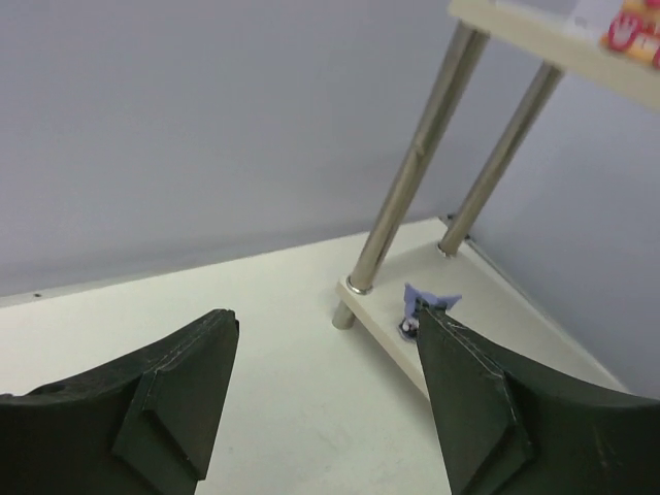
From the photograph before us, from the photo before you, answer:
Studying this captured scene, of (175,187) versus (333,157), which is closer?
(175,187)

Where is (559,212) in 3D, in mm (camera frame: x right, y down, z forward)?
(358, -51, 623)

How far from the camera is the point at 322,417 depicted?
0.39 metres

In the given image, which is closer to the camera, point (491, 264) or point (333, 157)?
point (333, 157)

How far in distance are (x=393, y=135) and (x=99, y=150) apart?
1.158 feet

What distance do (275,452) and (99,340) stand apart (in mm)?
198

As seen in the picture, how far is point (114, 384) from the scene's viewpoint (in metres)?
0.07

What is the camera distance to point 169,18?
0.33 meters

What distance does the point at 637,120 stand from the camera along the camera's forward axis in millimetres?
521

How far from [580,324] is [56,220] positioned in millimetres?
712

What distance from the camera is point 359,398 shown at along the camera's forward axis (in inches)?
16.40

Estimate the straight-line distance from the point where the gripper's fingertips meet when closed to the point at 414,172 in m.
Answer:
0.24

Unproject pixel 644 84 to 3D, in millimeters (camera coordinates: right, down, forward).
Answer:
(165, -84, 209)

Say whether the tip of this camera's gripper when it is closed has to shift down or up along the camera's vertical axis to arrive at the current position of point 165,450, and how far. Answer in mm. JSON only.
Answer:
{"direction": "down", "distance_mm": 26}

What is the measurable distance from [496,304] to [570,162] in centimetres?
27.3

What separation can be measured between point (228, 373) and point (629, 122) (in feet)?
2.02

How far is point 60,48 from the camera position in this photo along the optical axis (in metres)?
0.31

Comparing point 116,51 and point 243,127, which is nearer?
point 116,51

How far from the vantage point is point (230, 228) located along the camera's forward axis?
521 mm

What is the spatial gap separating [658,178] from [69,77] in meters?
0.66

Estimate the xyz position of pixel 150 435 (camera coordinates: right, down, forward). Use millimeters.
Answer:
(-36, 38, 81)

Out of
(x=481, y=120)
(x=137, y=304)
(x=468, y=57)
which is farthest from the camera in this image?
(x=481, y=120)

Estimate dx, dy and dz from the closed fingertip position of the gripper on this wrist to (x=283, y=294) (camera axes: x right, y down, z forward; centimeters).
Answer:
(-5.2, 4.0, 34.6)

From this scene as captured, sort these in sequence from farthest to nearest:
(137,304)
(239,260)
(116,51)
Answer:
(239,260) > (137,304) > (116,51)

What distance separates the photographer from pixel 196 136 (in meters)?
0.41

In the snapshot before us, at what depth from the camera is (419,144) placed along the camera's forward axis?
1.122ft

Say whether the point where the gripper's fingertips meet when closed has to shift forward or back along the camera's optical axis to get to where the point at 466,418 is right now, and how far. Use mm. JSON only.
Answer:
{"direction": "back", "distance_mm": 51}
